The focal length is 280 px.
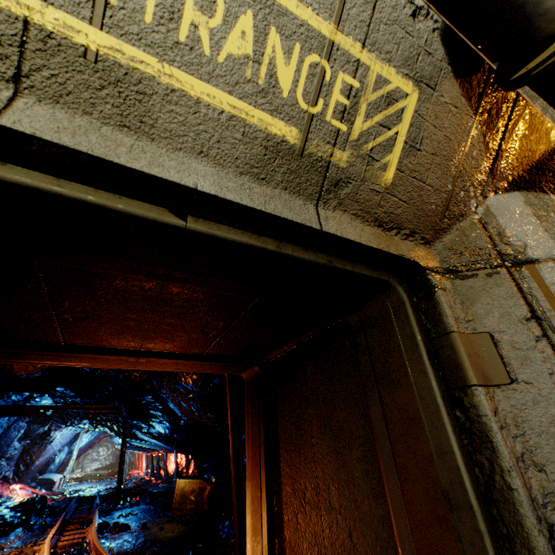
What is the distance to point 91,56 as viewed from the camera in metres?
0.68

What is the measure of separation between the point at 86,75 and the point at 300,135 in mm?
601

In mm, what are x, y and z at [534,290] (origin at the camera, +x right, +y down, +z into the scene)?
(1032, 50, 1114)

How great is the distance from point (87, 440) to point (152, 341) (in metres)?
26.0

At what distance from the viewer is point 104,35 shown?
2.24ft

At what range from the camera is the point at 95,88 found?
70 centimetres

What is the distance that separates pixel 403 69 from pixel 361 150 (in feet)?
1.10

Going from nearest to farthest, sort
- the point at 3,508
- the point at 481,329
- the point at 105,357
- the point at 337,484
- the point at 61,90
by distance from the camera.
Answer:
the point at 61,90
the point at 481,329
the point at 337,484
the point at 105,357
the point at 3,508

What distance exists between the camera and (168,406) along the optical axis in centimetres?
1066

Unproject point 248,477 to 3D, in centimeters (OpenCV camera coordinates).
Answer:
(-22, 153, 213)

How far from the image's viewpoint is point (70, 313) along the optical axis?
1.37m

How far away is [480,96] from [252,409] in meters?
2.42

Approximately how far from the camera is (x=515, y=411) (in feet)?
3.04

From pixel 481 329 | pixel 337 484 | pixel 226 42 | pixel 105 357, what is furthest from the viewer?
pixel 105 357

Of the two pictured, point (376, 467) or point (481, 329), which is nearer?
point (481, 329)

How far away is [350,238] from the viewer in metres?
1.02

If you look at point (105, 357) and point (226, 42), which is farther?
point (105, 357)

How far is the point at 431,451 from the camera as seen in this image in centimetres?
98

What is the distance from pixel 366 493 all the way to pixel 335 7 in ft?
6.14

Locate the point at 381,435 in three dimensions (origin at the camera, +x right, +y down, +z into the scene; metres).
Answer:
(0.44, 0.66, 1.17)

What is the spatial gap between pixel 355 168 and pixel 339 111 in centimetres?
20

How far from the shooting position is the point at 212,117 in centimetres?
81

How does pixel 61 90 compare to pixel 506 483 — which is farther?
pixel 506 483
